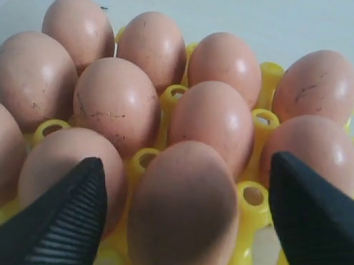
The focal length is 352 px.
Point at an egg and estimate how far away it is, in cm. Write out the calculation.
Location: (183, 218)
Endpoints: (132, 204), (237, 204)
Size in the image = 237 - 132 = 105 px
True size ~ 3.7 cm
Distance from the camera = focal length * true size / size in the image = 352 * 3.7 / 105 = 12.4 cm
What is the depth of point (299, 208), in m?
0.094
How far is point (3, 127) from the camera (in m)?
0.147
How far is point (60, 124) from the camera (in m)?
0.165
